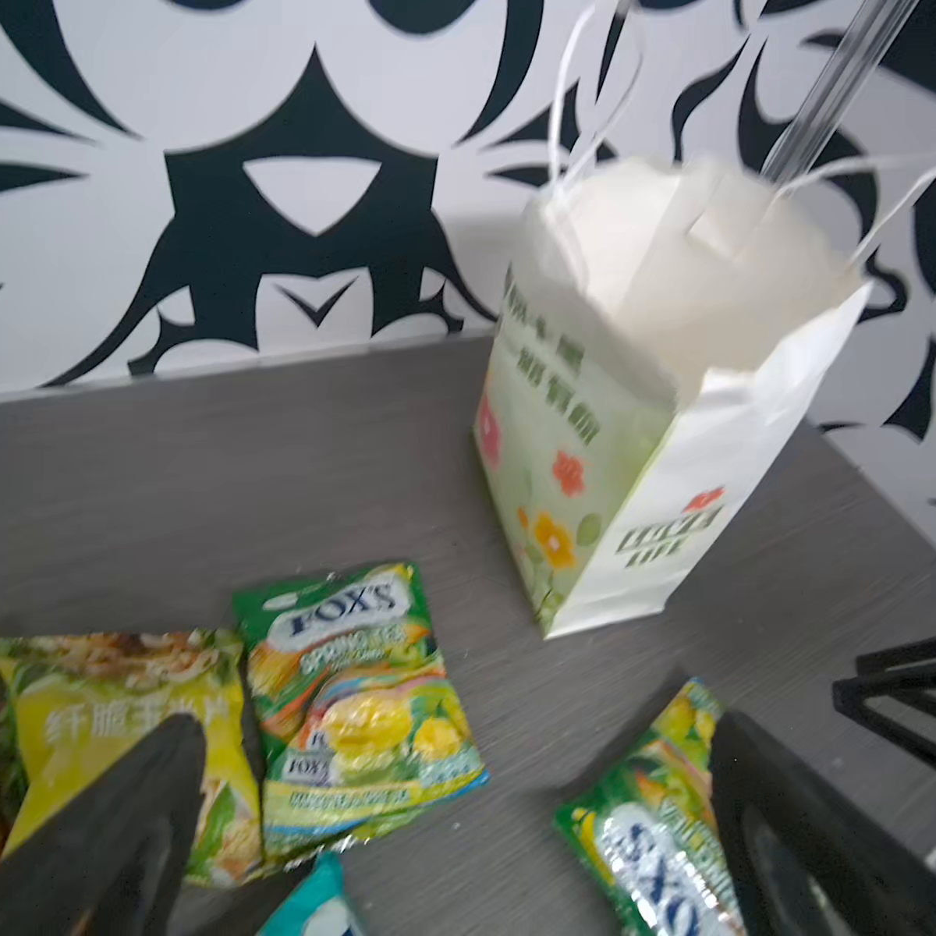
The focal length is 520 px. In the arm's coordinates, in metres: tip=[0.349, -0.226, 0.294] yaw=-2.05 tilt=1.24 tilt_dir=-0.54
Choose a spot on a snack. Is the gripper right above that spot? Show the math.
Snack: pixel (366, 742)
Going straight down, the gripper lands at: (350, 903)
Error right in the picture ~ 0.000 m
Error up in the picture ~ 0.067 m
Picture right, in the arm's axes = (cos(yaw), sin(yaw)) = (cos(-2.05), sin(-2.05)) = (-0.461, -0.887)
Picture up, in the arm's axes = (-sin(yaw), cos(yaw)) = (0.887, -0.461)
Move = error right * picture right + error up * picture up = 0.000 * (-0.461, -0.887) + 0.067 * (0.887, -0.461) = (0.059, -0.031) m
New position = tip + move = (0.349, -0.226) + (0.059, -0.031) = (0.408, -0.257) m
Distance to move = sqrt(0.059**2 + (-0.031)**2) = 0.067 m
Lined up (within 0.02 m)? 0.067 >= 0.02, so no
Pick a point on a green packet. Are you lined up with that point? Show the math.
Green packet: pixel (637, 827)
Going straight down, the gripper lands at: (350, 903)
Error right in the picture ~ 0.165 m
Error up in the picture ~ 0.034 m
Picture right, in the arm's axes = (cos(yaw), sin(yaw)) = (cos(-2.05), sin(-2.05)) = (-0.461, -0.887)
Picture up, in the arm's axes = (-sin(yaw), cos(yaw)) = (0.887, -0.461)
Move = error right * picture right + error up * picture up = 0.165 * (-0.461, -0.887) + 0.034 * (0.887, -0.461) = (-0.046, -0.162) m
New position = tip + move = (0.349, -0.226) + (-0.046, -0.162) = (0.303, -0.388) m
Distance to move = sqrt((-0.046)**2 + (-0.162)**2) = 0.168 m
Lined up (within 0.02 m)? 0.168 >= 0.02, so no
